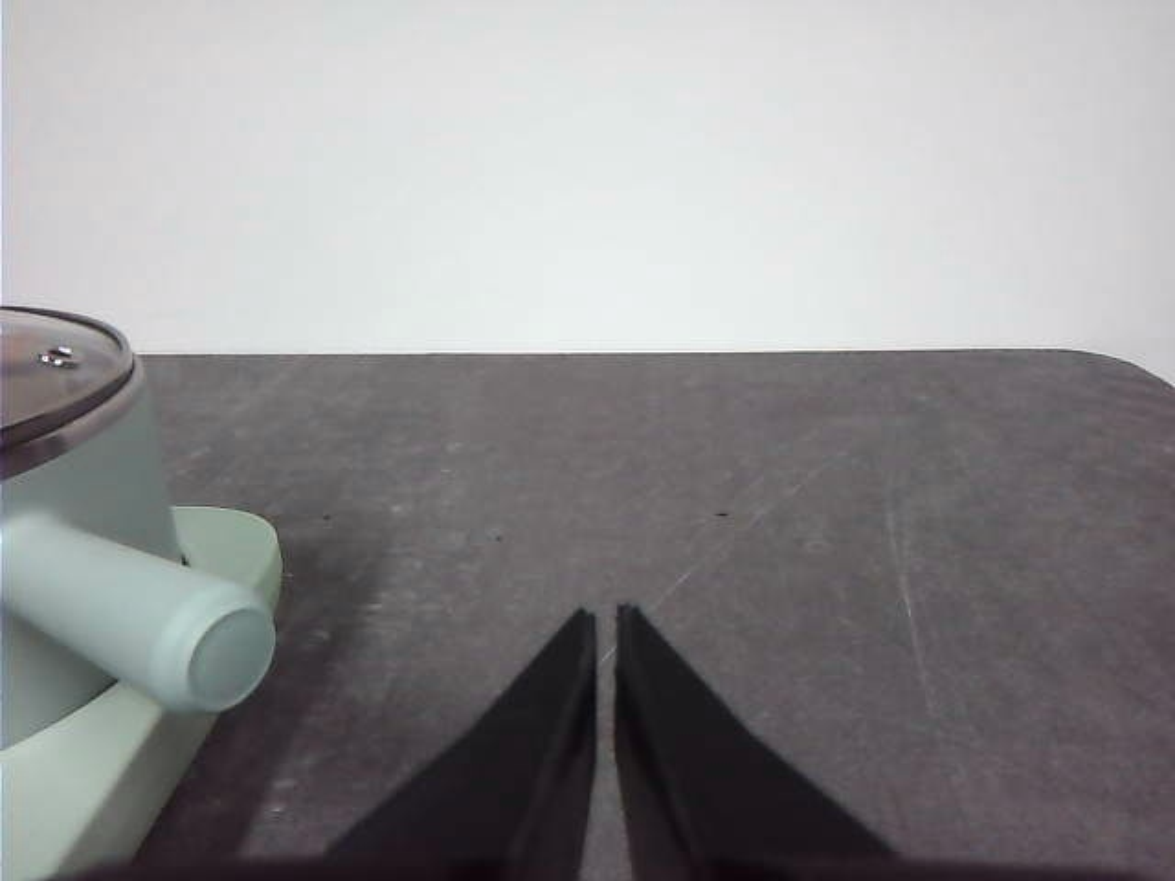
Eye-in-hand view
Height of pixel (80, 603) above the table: 11 cm
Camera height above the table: 23 cm
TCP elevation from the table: 16 cm
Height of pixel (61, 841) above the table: 6 cm
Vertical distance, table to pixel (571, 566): 0 cm
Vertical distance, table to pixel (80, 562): 12 cm
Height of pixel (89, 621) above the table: 11 cm
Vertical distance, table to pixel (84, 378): 14 cm
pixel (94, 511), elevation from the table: 11 cm
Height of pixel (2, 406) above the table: 15 cm
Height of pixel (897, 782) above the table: 0 cm
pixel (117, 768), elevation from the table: 5 cm
